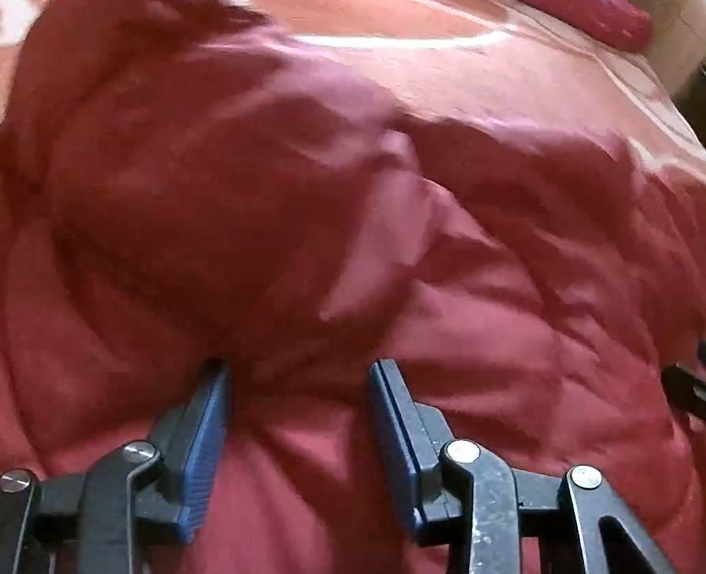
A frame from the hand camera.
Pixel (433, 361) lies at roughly 12cm from the camera.
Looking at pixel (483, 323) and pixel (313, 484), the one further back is pixel (483, 323).
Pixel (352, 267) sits 12cm from the camera.
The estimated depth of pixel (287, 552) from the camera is 9cm.
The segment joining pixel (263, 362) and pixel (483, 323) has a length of 7cm.
